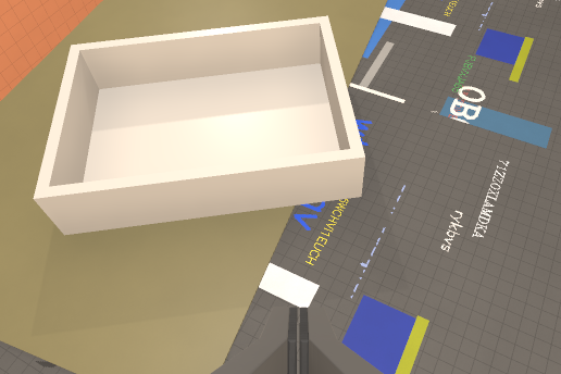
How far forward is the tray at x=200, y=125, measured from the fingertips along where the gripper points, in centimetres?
Around 22.1 centimetres
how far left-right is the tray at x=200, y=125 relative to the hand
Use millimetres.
75 millimetres left
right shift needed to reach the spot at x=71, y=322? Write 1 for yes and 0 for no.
0
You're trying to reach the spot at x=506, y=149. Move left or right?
Right
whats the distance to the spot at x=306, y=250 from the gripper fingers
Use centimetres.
Around 15.8 centimetres
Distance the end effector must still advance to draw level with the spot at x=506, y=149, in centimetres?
Around 20.0 centimetres
